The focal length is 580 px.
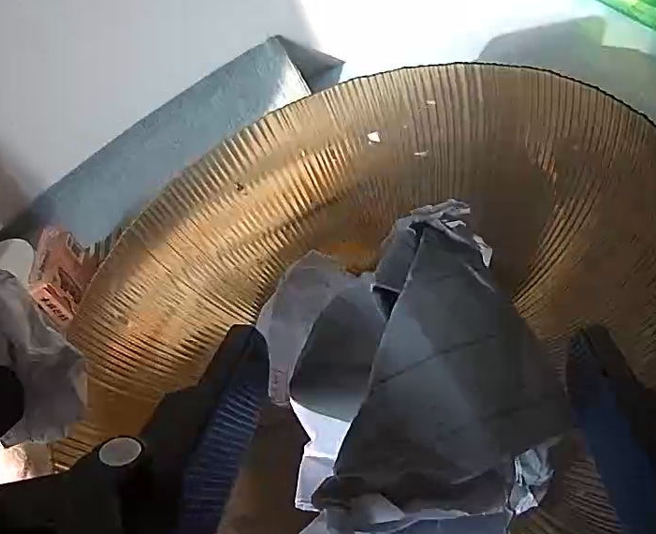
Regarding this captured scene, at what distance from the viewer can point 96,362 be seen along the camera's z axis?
254 mm

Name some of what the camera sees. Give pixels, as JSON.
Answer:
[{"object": "creased lined paper wad", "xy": [444, 395]}]

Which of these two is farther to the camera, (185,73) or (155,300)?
(185,73)

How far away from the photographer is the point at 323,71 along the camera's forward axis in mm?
472

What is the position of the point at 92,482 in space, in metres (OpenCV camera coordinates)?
(-0.034, 0.031, 0.074)

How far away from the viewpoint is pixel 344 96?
0.963 ft

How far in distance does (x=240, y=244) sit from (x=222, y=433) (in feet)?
0.73

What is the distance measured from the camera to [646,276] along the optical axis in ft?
0.61

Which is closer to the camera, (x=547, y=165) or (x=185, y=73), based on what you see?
(x=547, y=165)

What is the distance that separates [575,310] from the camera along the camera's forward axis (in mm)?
218

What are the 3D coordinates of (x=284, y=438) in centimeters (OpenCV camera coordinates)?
(-2.1, 7.8, 25.3)

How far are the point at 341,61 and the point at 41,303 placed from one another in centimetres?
30.8

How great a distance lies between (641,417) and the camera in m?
0.08

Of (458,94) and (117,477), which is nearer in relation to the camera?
(117,477)

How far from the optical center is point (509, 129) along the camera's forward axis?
0.846 ft

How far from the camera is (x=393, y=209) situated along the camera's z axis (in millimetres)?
305

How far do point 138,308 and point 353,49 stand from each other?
0.30 m

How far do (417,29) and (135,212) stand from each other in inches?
11.05
